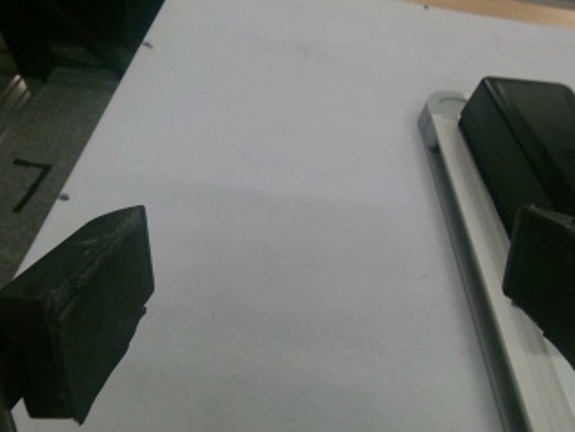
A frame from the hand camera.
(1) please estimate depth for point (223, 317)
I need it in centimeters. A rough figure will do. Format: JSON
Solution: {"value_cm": 14}
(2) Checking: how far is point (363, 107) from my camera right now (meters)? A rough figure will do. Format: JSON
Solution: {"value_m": 0.23}
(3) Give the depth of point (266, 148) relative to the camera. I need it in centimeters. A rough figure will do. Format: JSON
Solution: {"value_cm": 20}
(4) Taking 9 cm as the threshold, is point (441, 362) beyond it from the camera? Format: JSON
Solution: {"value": true}
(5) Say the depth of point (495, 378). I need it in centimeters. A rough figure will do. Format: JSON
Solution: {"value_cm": 14}
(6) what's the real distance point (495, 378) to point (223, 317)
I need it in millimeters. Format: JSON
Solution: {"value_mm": 99}
